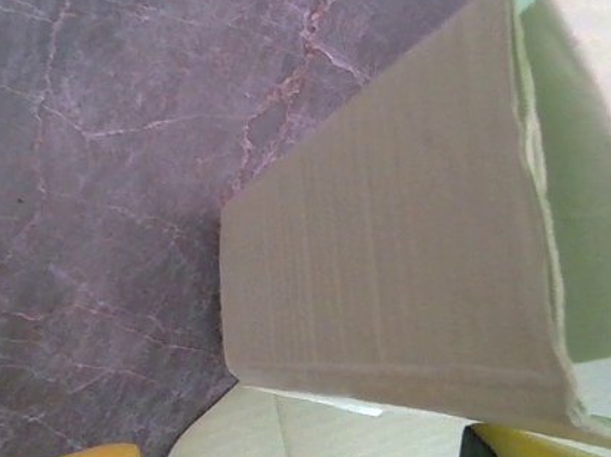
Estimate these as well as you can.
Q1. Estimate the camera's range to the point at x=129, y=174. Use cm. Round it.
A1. From the viewpoint of this photo, the point at x=129, y=174 is 14 cm away.

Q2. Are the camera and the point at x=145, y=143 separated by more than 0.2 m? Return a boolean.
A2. false

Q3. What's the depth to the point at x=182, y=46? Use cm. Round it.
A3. From the viewpoint of this photo, the point at x=182, y=46 is 15 cm away.

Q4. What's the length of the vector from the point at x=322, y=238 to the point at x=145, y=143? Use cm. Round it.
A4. The estimated distance from the point at x=145, y=143 to the point at x=322, y=238 is 7 cm.

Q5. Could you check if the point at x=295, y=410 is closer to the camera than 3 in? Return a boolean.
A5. false

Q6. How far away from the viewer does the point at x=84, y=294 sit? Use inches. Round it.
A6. The point at x=84, y=294 lies at roughly 5 in from the camera.

